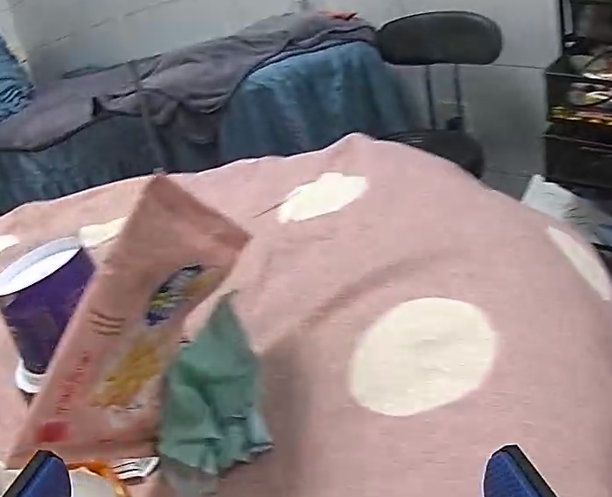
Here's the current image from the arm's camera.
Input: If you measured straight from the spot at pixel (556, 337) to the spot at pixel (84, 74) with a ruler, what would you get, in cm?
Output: 234.9 cm.
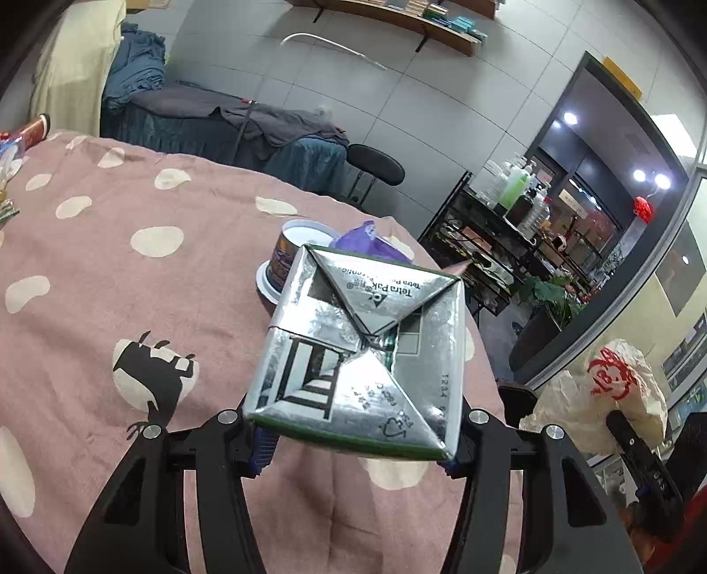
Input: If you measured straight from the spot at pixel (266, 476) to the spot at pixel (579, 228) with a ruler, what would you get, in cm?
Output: 500.9 cm.
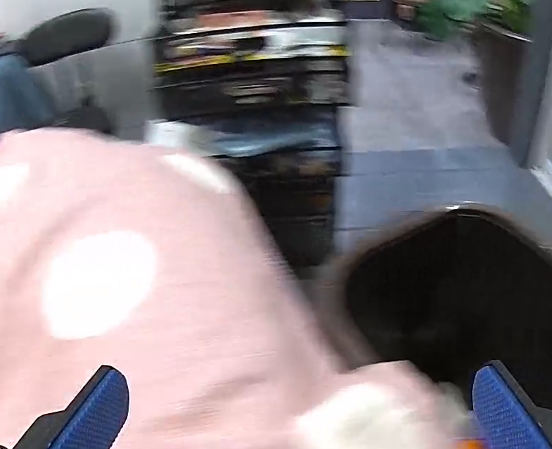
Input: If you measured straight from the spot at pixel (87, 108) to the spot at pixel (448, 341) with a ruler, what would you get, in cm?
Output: 114.1 cm.
